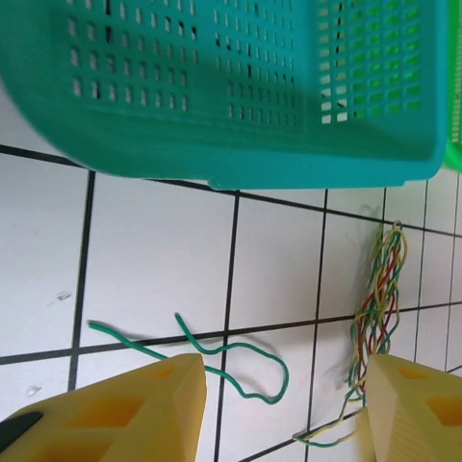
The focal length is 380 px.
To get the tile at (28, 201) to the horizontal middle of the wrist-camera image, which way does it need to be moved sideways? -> Right
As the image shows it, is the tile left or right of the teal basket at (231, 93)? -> Left
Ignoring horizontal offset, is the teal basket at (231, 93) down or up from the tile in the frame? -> Up
